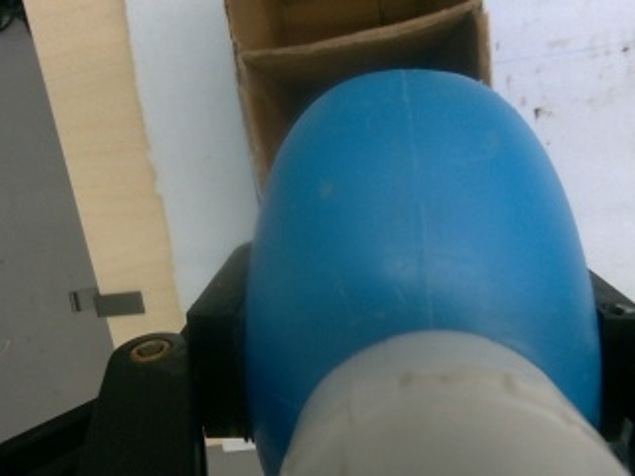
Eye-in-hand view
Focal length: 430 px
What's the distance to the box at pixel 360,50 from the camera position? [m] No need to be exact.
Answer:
0.18 meters
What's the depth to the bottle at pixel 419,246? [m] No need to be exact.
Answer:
0.07 meters
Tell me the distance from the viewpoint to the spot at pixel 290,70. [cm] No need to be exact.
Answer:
19 centimeters
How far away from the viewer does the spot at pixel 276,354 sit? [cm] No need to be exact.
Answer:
7 centimeters
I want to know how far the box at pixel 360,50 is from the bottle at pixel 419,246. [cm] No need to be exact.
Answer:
14 centimeters
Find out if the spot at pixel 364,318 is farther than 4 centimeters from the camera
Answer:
Yes
